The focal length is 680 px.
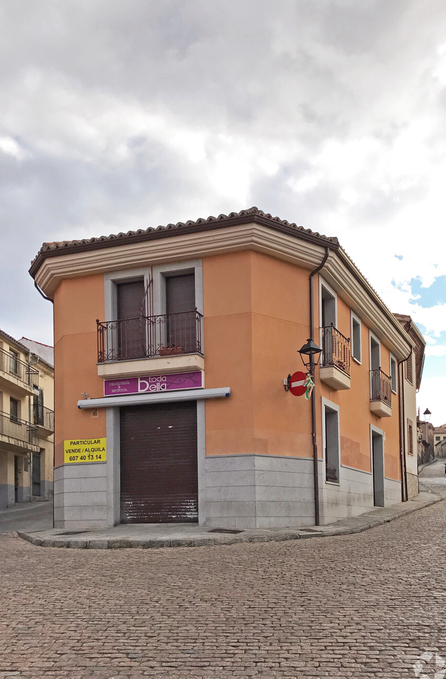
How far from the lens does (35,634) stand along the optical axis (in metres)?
5.67

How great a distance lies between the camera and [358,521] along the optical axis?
15.2m

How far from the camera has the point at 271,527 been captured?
1352 cm

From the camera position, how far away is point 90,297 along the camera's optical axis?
1574cm

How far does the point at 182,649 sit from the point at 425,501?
2136 cm

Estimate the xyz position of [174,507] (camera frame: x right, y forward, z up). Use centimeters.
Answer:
(-103, 1442, -360)

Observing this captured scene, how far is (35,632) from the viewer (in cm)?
573

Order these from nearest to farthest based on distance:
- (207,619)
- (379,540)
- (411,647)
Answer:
(411,647) < (207,619) < (379,540)

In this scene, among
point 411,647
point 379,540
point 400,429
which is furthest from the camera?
point 400,429

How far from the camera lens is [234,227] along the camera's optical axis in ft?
46.6

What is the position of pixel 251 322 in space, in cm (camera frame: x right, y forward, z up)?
(61, 1425, 37)

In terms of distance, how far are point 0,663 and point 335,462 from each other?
12535mm

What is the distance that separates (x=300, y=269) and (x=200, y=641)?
11.1m

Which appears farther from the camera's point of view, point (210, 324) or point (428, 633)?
point (210, 324)

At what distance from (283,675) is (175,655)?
883 mm

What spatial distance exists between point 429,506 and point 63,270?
14.3 m

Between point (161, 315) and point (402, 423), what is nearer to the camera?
point (161, 315)

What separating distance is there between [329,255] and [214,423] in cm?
474

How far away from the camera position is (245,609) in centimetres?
634

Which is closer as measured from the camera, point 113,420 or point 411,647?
point 411,647

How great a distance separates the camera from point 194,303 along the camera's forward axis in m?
15.0

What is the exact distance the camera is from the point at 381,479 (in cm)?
2228

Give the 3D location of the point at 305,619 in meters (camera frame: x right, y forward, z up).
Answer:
(0.72, 5.93, -2.46)
